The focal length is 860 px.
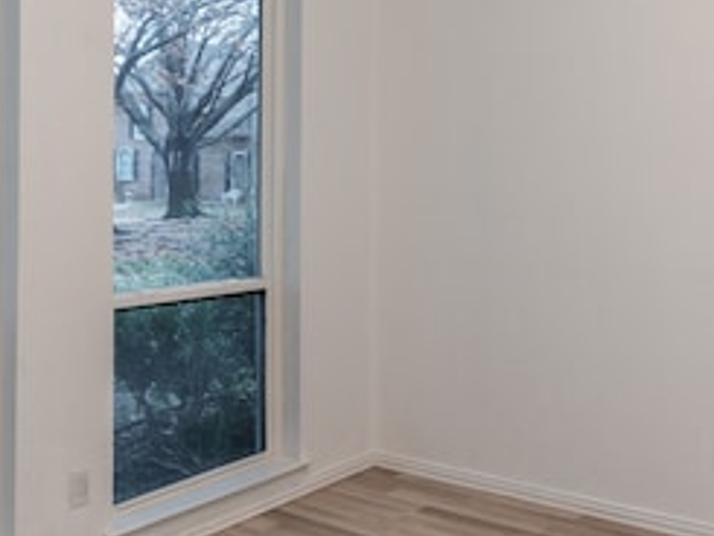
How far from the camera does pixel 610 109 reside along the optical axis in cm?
331

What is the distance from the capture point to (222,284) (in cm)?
360

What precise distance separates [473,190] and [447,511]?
135cm

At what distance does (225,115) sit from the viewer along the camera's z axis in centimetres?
356

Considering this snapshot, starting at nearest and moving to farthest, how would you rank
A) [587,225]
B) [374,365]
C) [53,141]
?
[53,141] < [587,225] < [374,365]

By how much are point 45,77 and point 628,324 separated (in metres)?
2.28

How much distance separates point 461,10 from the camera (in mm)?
3712

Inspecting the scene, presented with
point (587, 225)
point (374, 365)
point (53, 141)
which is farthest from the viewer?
point (374, 365)

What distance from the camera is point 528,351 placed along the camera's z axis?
363cm

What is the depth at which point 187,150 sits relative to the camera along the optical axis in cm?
343

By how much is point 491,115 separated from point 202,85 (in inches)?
47.9

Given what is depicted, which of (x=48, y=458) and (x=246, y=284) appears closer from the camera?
(x=48, y=458)

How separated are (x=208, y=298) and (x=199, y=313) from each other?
0.07m

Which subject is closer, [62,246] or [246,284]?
[62,246]

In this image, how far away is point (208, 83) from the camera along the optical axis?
348 centimetres

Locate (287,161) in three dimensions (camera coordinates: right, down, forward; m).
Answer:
(-0.29, -0.48, 3.77)

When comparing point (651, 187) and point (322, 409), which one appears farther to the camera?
point (322, 409)

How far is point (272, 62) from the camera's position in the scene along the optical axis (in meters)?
3.72

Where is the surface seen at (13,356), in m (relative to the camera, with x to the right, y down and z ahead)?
(-1.04, 0.26, 2.77)

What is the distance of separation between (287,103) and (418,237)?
849 millimetres

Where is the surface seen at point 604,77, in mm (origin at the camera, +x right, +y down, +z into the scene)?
(1000, -770, 3311)

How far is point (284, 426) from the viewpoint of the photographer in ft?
12.6

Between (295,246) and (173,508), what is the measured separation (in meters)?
1.16
